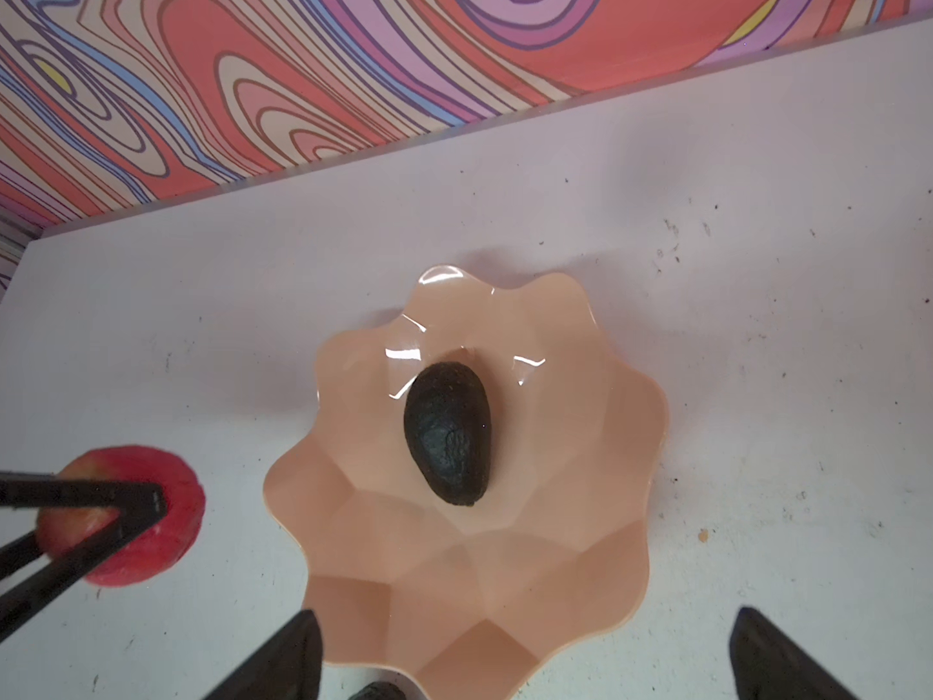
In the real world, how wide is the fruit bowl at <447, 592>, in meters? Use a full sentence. The fruit bowl at <447, 592> is approximately 0.236 meters in width.
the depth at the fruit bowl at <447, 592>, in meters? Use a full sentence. Looking through the camera, the fruit bowl at <447, 592> is about 0.278 meters away.
